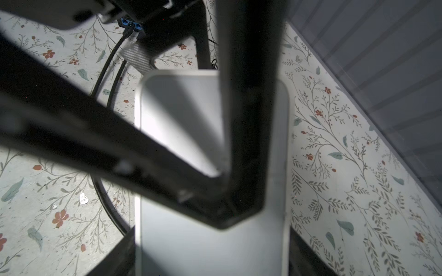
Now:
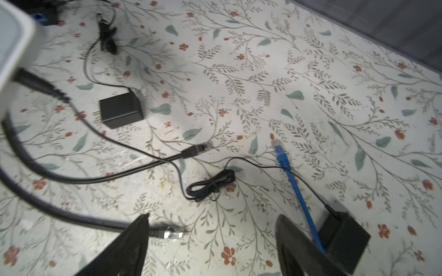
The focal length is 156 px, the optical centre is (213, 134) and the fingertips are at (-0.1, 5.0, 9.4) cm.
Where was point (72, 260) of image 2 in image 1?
[98, 255]
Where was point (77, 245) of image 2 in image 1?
[107, 243]
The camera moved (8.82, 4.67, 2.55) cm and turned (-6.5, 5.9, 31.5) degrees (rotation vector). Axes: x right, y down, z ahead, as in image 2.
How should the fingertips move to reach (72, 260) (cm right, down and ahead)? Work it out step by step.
In image 1: (98, 255)
Lens distortion: small
Without the rotation = (98, 255) rotated by (6.5, -5.9, -31.5) degrees = (160, 278)
Parallax in x = 160 - 72 = 88 px
Pixels from centre = 160 - 213 = -53 px
Depth = (focal length · move right - pixels from centre · move ahead) / parallax = (156 · 8.82 - (-53) · 2.55) / 88 = (1375.92 - (-135.15)) / 88 = 1511.07 / 88 = 17.2 cm
Right of the camera ≈ -15.6 cm
Down from the camera ≈ 13.1 cm
From the fingertips = (right, down, depth) - fingertips = (-15.6, 13.1, 17.2) - (-0.1, 5.0, 9.4) = (-15.5, 8.1, 7.8) cm
If I closed now, would that point be between the fingertips? no
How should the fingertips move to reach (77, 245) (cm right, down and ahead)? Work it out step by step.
In image 1: (107, 243)
Lens distortion: small
Without the rotation = (107, 243) rotated by (6.5, -5.9, -31.5) degrees = (161, 265)
Parallax in x = 161 - 77 = 84 px
Pixels from centre = 161 - 213 = -52 px
Depth = (focal length · move right - pixels from centre · move ahead) / parallax = (156 · 8.82 - (-52) · 2.55) / 84 = (1375.92 - (-132.6)) / 84 = 1508.52 / 84 = 18.0 cm
Right of the camera ≈ -15.8 cm
Down from the camera ≈ 12.1 cm
From the fingertips = (right, down, depth) - fingertips = (-15.8, 12.1, 18.0) - (-0.1, 5.0, 9.4) = (-15.7, 7.1, 8.6) cm
If I closed now, would that point be between the fingertips? no
